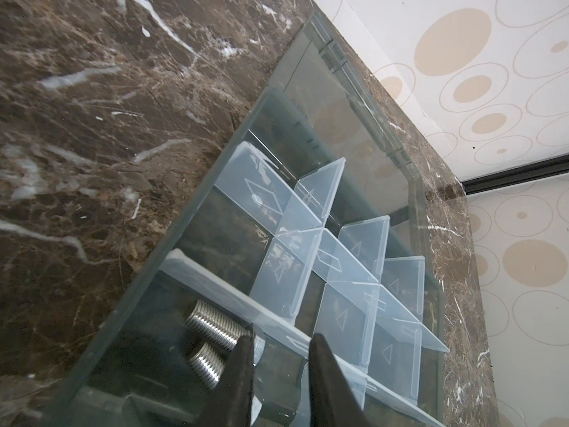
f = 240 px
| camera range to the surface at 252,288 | 7 in |
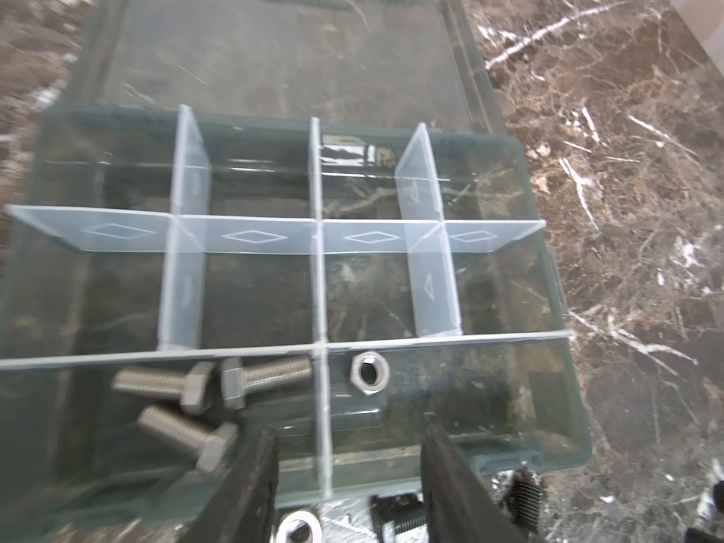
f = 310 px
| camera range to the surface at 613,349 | 10 in |
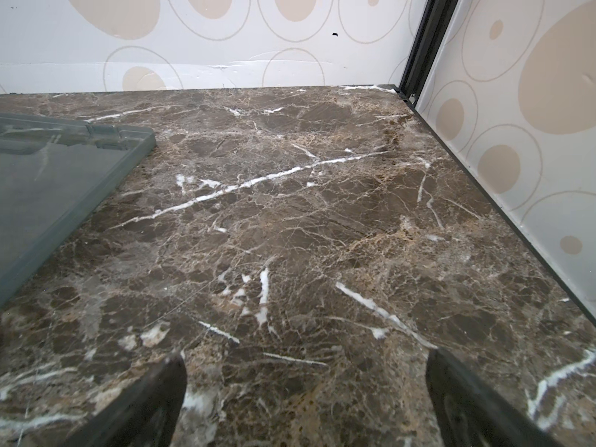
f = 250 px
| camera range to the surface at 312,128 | 12 in |
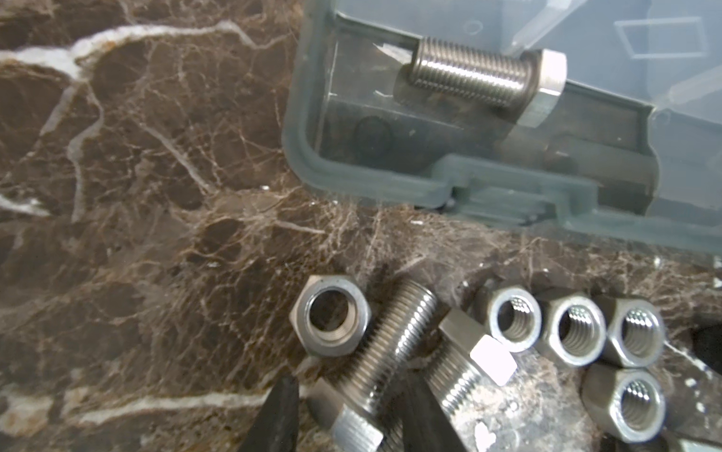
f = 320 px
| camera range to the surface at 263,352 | 4 in |
